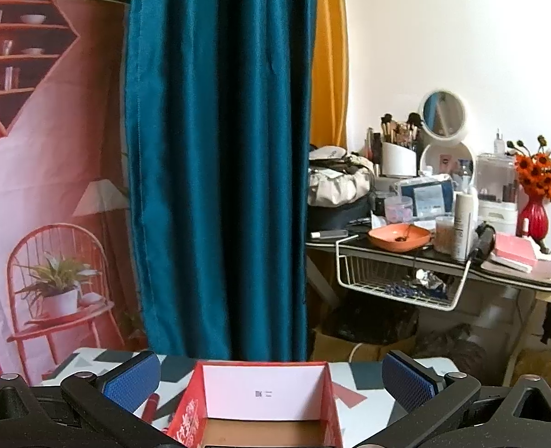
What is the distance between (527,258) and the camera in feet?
2.052

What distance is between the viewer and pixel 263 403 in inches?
21.93

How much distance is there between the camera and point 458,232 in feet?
2.376

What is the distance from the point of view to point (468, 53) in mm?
1023

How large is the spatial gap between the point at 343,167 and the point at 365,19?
0.722 metres

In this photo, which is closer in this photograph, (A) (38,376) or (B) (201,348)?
(B) (201,348)

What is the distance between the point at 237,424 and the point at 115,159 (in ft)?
3.576

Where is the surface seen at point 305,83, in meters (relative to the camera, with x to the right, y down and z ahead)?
(0.081, -0.390, 0.893)

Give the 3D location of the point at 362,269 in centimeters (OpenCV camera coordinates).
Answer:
(24.0, 12.3, 92.9)

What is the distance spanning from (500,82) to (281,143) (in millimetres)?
881

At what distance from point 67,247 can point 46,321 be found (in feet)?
0.956

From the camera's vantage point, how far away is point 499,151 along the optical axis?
3.278 ft

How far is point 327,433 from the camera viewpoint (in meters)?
0.454

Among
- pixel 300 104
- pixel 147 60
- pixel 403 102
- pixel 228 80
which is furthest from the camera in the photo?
pixel 403 102

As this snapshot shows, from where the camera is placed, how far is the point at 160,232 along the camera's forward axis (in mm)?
744

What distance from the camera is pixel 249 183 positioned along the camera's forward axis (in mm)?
773

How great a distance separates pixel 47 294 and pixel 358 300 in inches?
46.07

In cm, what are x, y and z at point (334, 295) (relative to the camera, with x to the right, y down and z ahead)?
(23.3, 27.7, 131.8)

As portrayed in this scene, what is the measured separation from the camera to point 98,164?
118.4cm

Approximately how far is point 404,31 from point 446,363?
118.4 cm

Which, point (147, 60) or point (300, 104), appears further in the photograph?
point (300, 104)

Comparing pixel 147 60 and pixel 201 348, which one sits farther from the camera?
pixel 201 348

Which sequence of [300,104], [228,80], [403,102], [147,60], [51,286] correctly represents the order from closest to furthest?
1. [147,60]
2. [228,80]
3. [300,104]
4. [51,286]
5. [403,102]
